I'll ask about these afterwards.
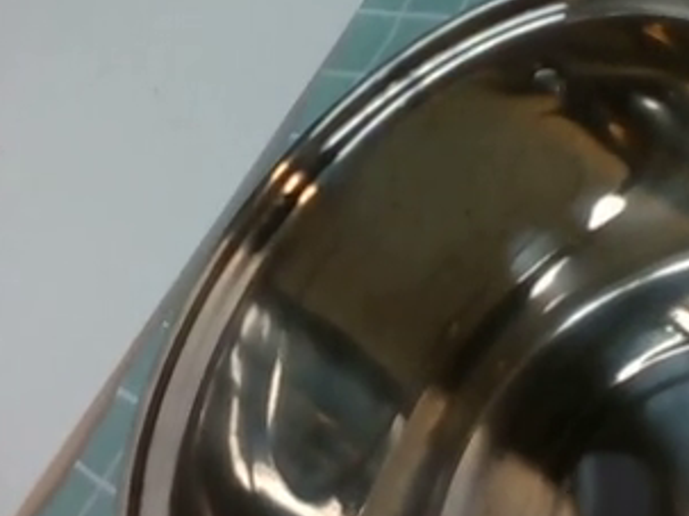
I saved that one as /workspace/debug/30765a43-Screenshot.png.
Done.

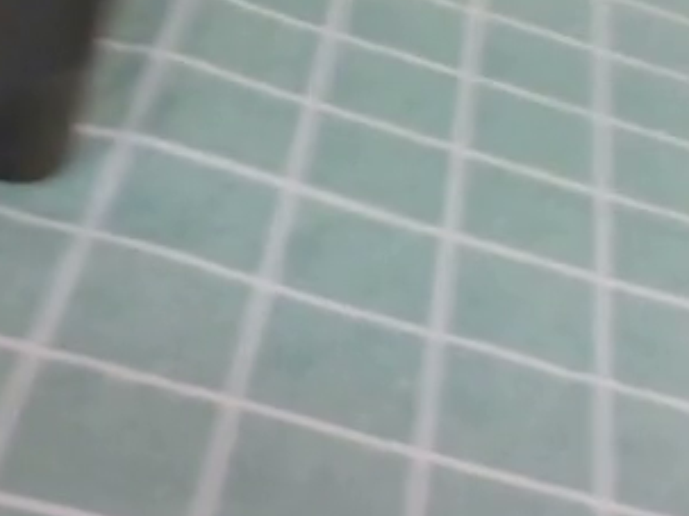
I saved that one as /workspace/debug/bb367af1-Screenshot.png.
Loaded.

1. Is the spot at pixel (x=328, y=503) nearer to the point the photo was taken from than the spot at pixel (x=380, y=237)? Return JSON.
{"result": true}
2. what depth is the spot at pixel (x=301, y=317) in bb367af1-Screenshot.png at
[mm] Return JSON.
{"result_mm": 356}
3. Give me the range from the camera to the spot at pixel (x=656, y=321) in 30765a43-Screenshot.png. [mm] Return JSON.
{"result_mm": 464}
